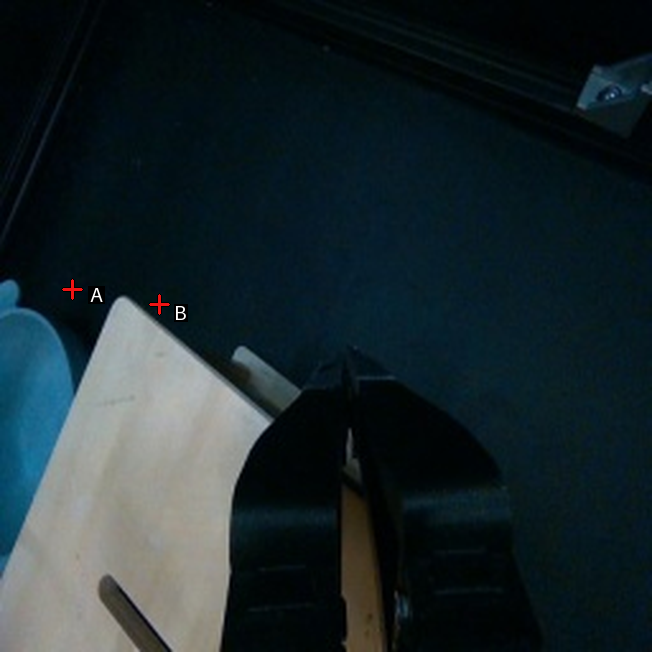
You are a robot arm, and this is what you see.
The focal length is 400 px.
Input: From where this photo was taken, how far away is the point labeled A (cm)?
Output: 31.3
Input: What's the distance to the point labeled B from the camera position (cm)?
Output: 28.2
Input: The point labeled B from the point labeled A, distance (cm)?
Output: 8.9
